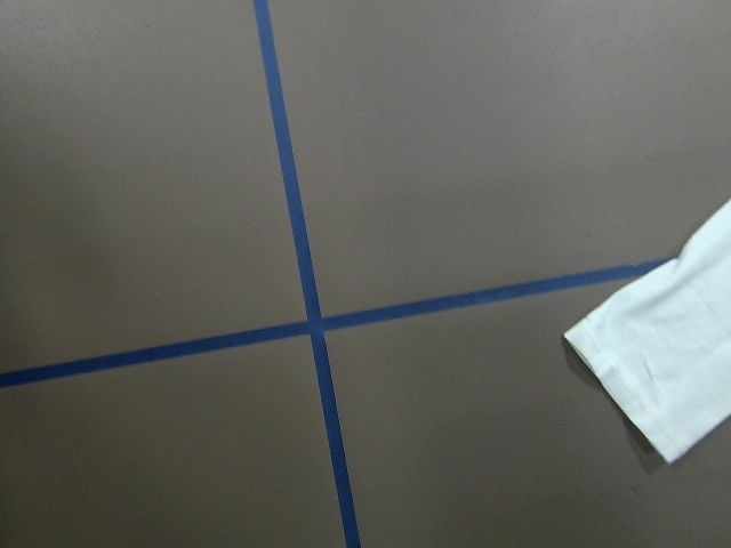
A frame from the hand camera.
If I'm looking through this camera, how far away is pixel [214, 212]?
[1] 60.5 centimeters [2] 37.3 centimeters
[2] 37.3 centimeters
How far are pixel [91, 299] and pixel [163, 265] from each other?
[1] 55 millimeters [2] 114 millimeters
[1] 55 millimeters
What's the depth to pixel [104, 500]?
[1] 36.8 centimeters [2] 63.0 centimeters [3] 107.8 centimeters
[1] 36.8 centimeters
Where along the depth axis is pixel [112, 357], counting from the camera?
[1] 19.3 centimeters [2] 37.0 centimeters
[2] 37.0 centimeters
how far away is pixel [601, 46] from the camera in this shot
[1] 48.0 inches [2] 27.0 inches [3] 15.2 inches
[3] 15.2 inches
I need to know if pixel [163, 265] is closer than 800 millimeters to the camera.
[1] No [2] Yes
[2] Yes
